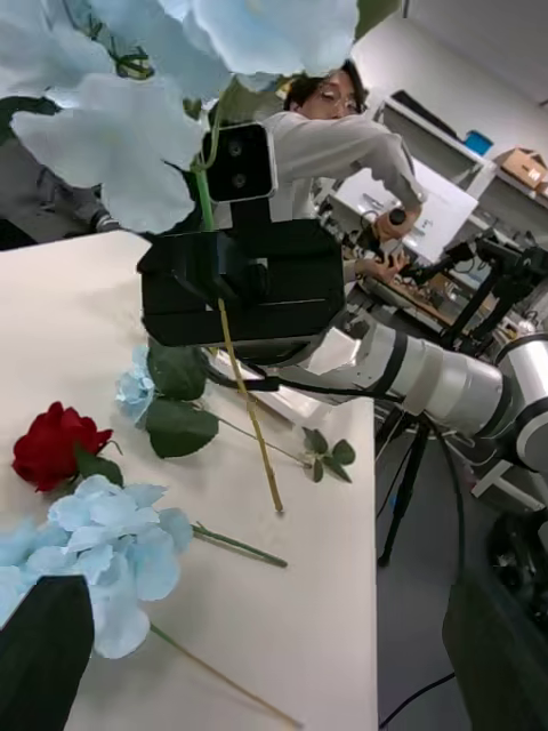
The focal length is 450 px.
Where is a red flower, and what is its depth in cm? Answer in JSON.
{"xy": [53, 446], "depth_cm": 41.0}
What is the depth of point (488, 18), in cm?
431.4
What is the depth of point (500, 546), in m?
2.17
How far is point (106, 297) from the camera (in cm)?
78.5
